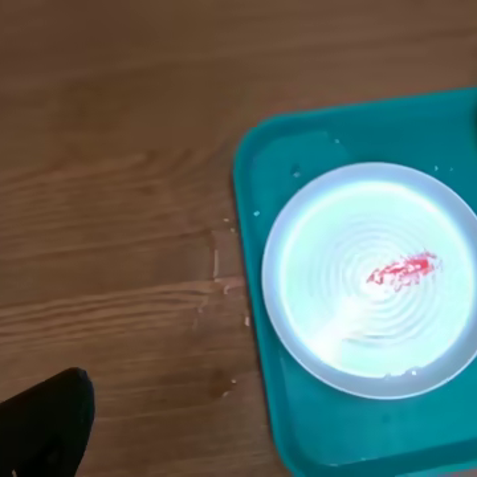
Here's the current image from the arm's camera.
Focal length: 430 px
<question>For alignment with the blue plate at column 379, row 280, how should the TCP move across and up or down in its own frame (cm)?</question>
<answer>6.5 centimetres right, then 11.3 centimetres down</answer>
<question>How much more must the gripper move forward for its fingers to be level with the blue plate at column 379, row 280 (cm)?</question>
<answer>~23.3 centimetres</answer>
